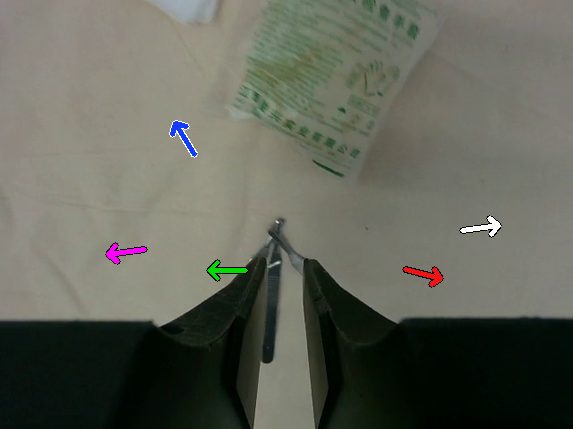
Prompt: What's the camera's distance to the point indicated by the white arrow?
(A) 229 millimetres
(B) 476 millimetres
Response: (A)

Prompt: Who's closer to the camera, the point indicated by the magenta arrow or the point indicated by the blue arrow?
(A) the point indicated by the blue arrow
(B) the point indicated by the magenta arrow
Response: (A)

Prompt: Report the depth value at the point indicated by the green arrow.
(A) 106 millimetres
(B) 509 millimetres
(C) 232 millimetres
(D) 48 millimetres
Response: (C)

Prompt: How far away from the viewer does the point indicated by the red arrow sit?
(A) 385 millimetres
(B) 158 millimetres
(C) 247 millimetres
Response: (C)

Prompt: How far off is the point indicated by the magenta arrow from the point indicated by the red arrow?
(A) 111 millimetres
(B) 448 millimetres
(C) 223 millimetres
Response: (C)

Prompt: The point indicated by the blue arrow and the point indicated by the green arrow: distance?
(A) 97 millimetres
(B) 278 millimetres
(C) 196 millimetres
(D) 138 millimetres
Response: (A)

